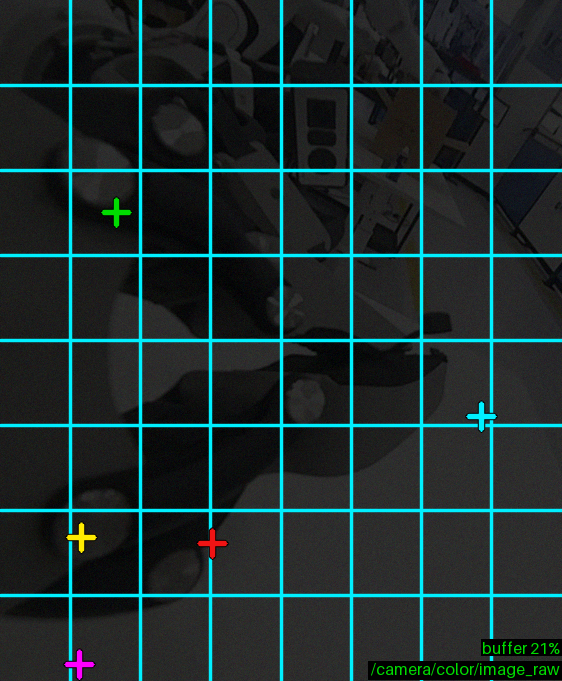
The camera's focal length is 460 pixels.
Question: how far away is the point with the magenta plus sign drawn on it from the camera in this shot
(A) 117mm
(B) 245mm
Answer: B

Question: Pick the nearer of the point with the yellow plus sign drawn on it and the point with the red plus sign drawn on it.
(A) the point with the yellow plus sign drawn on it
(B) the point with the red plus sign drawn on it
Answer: A

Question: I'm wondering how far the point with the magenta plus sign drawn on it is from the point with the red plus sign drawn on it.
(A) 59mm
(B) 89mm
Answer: B

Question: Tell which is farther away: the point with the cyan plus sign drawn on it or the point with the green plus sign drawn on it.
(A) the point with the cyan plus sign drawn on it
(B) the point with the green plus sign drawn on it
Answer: A

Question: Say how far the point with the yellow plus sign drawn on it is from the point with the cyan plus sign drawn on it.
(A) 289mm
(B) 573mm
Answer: B

